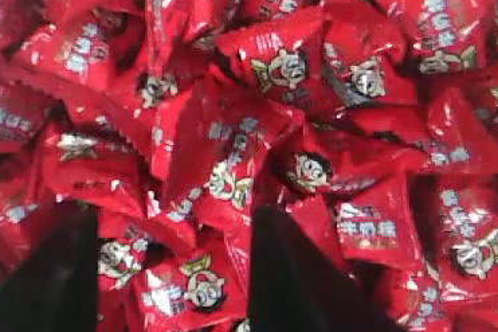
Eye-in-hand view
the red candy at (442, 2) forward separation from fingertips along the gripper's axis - 3 in
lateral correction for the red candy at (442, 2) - right
